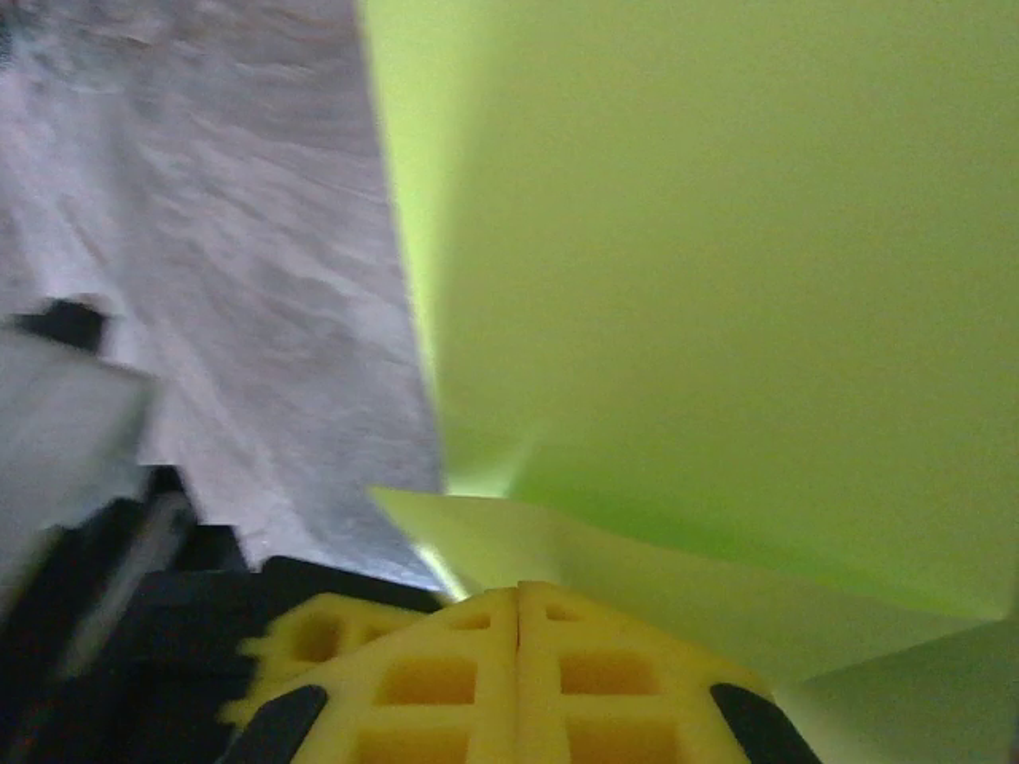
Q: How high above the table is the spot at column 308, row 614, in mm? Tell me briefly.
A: Relative to the table, the height of the spot at column 308, row 614 is 34 mm.
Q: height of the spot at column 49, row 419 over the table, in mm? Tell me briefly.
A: Relative to the table, the height of the spot at column 49, row 419 is 65 mm.
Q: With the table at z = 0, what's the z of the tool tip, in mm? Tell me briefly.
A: The tool tip's height over the table is 21 mm.
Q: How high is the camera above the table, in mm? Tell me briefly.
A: The camera is 73 mm above the table.
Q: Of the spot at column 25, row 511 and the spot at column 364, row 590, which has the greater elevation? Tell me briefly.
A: The one that's higher is the spot at column 25, row 511.
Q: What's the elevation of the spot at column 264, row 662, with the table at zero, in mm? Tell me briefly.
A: The spot at column 264, row 662 is 45 mm above the table.
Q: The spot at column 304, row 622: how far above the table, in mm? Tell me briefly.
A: Relative to the table, the height of the spot at column 304, row 622 is 36 mm.
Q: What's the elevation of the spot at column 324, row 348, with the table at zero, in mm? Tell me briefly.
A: Relative to the table, the height of the spot at column 324, row 348 is 0 mm.
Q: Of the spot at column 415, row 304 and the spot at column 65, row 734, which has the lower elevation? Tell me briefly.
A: The one that's lower is the spot at column 415, row 304.
